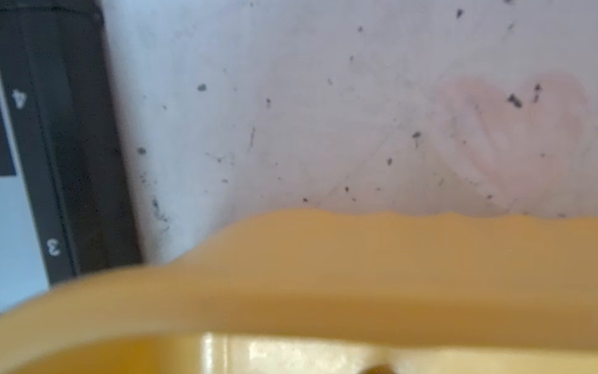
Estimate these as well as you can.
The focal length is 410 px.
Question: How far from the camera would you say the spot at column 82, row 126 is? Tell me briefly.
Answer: Around 10.3 cm.

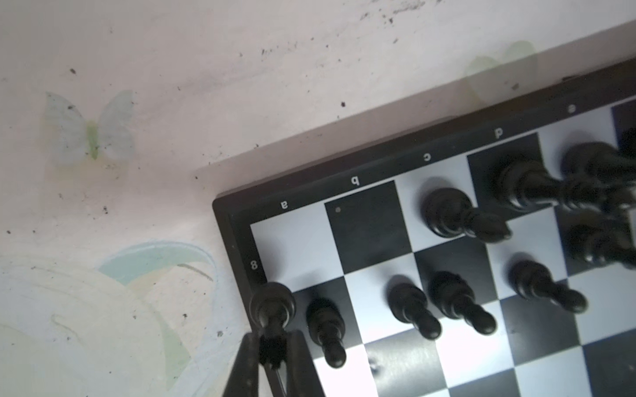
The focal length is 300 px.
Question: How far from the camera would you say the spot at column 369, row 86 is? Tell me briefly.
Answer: Around 14.2 cm.

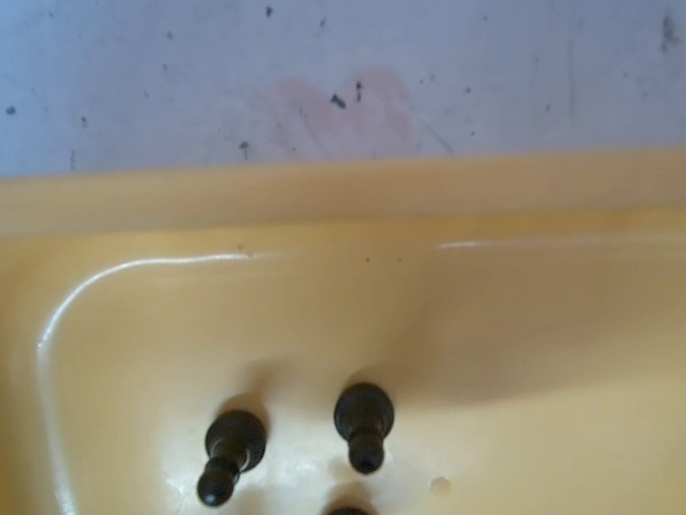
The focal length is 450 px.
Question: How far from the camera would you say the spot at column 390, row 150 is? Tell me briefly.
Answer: Around 11.1 cm.

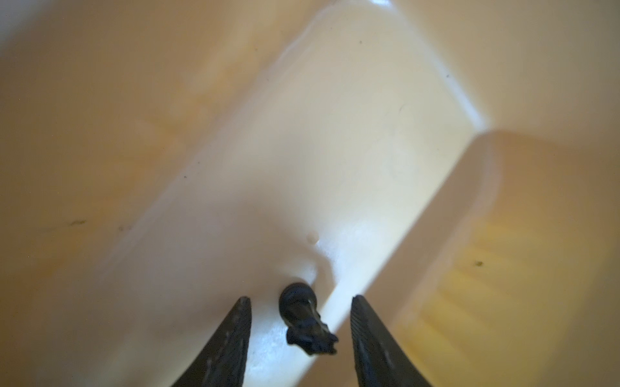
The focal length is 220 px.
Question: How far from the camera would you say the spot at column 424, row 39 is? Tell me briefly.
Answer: Around 11.2 cm.

